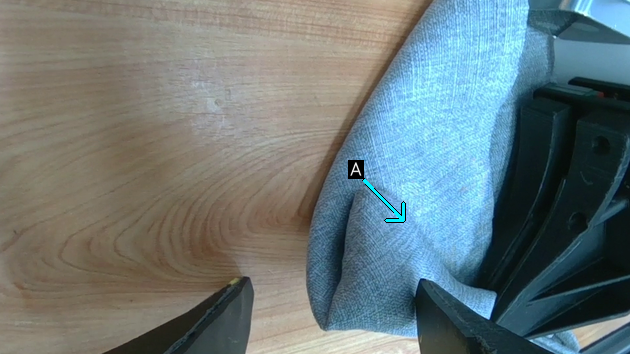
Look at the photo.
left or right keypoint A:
Right.
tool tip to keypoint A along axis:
2 centimeters.
